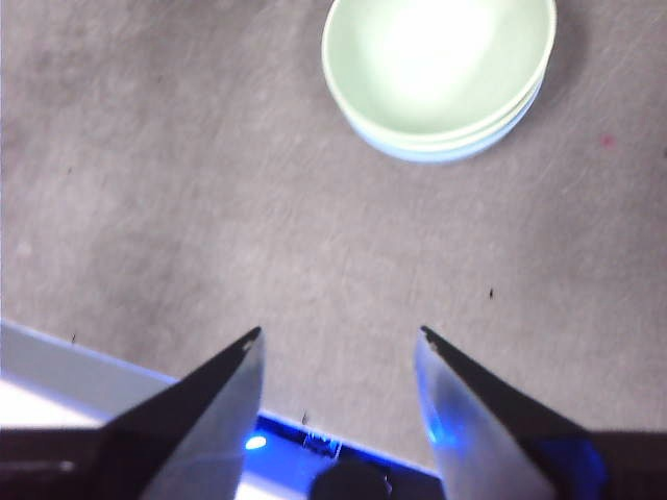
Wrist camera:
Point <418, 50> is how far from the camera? It's about 37.0 cm away.
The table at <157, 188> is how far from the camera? It's about 41.1 cm away.
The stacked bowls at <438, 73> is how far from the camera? It's about 36.4 cm away.
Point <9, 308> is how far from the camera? It's about 42.9 cm away.
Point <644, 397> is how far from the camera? It's about 29.4 cm away.
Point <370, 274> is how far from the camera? It's about 35.2 cm away.
